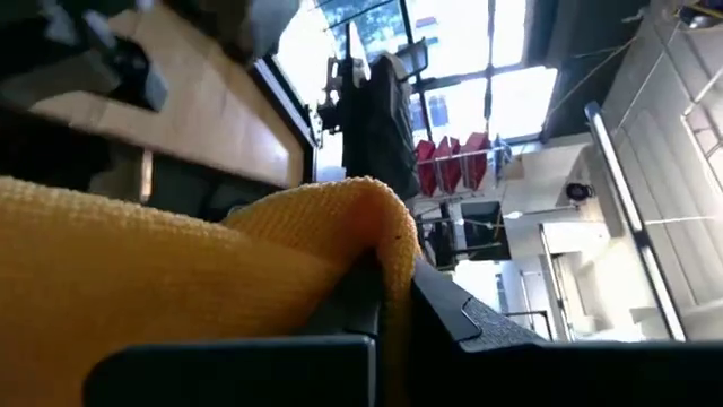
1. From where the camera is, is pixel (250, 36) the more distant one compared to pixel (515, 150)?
No.
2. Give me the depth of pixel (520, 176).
433.0 centimetres.
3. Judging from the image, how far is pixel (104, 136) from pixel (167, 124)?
7.8 centimetres.
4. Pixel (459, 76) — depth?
376.7 centimetres.
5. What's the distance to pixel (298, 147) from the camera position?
64.4 centimetres.
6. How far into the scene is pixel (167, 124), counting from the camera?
34.8 centimetres.
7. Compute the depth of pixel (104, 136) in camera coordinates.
27.5 centimetres.
